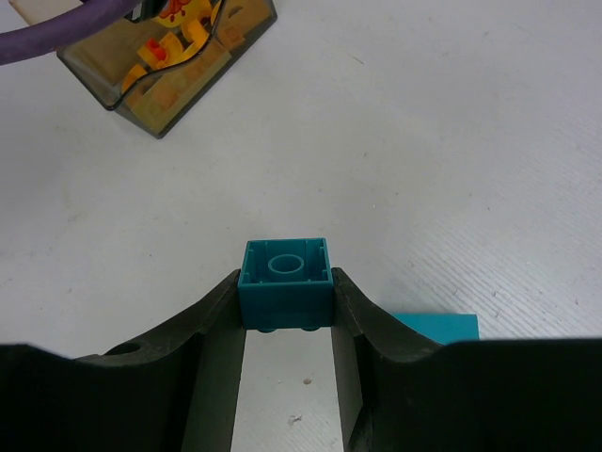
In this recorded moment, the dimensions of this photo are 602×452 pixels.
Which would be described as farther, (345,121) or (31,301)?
(31,301)

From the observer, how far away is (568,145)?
0.843 ft

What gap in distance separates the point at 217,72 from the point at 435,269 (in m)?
0.24

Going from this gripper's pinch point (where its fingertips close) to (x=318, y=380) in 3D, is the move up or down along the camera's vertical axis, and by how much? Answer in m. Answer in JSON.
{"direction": "down", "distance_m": 0.089}

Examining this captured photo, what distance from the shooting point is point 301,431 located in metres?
0.26

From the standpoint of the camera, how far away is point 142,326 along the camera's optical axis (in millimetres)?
300

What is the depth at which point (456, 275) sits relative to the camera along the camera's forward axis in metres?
0.26

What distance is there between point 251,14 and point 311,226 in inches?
7.31

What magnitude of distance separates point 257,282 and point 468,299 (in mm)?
173

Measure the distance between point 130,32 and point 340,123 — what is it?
0.20m

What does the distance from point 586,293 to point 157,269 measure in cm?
31.2

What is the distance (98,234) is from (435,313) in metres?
0.29

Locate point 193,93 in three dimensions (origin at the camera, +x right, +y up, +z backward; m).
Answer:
(-0.095, 0.117, -0.320)

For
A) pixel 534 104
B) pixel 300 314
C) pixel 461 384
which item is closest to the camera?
pixel 461 384

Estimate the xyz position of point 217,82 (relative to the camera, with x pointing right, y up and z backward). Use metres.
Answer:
(-0.075, 0.129, -0.328)

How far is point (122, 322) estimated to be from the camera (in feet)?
1.00

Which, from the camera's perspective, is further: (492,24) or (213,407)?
(492,24)

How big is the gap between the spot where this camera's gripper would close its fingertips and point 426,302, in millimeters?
146

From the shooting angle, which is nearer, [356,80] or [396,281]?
[396,281]

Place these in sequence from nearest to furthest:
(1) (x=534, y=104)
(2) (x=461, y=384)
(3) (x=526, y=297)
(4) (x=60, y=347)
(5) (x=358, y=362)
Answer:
(2) (x=461, y=384), (5) (x=358, y=362), (3) (x=526, y=297), (1) (x=534, y=104), (4) (x=60, y=347)

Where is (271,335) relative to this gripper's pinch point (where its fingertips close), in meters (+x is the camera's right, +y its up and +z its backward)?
(-0.018, -0.060, -0.128)

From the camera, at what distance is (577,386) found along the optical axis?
1.24 inches

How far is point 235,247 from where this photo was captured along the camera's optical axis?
0.970ft

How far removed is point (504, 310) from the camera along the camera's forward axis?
24.7cm

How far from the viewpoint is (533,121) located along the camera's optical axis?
265 millimetres

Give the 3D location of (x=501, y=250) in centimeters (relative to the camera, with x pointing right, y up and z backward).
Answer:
(13.7, -1.5, -25.4)

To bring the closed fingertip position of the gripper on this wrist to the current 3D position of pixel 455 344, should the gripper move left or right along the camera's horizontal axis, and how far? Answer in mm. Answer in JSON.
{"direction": "right", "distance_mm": 20}
